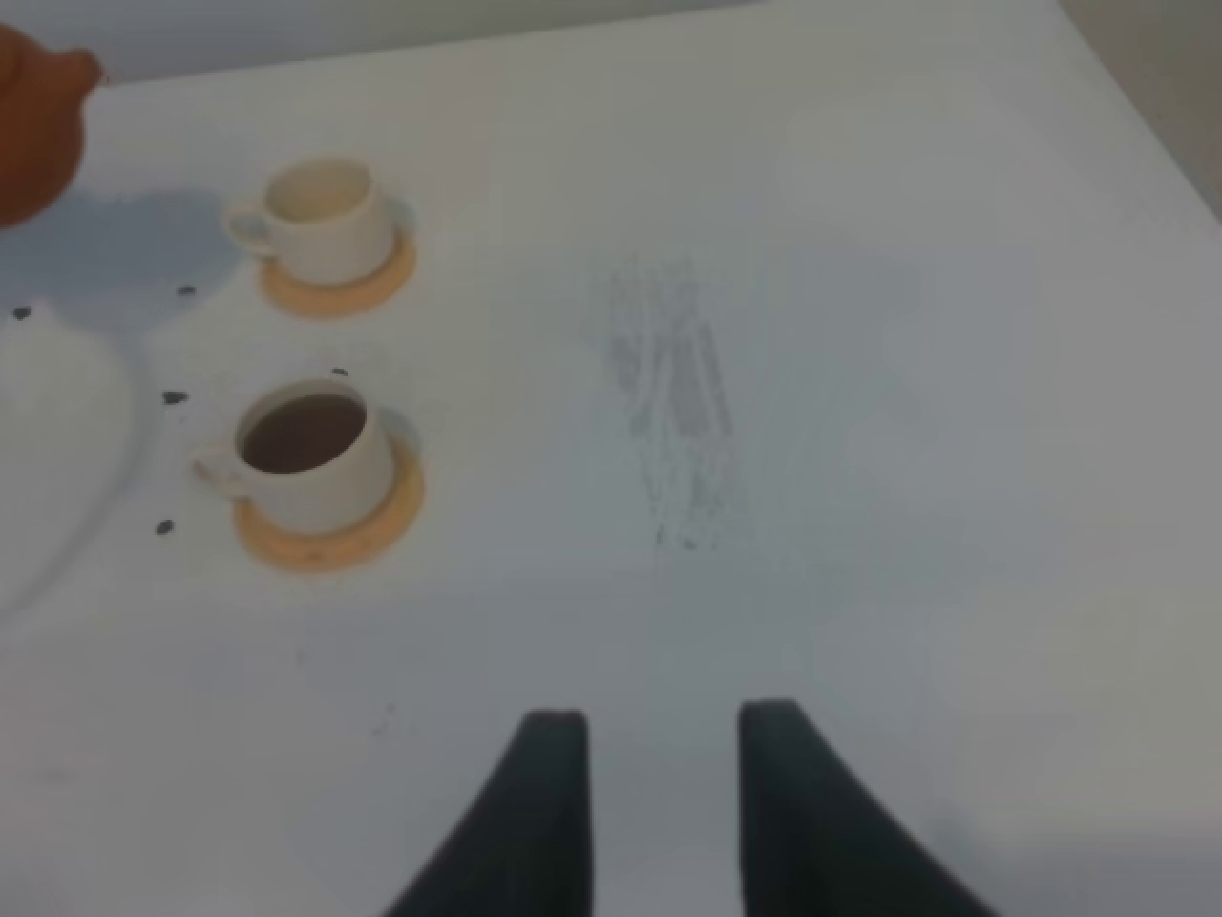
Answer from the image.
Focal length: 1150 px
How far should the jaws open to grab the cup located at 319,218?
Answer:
around 5.5 cm
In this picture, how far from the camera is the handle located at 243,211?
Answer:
around 51.0 cm
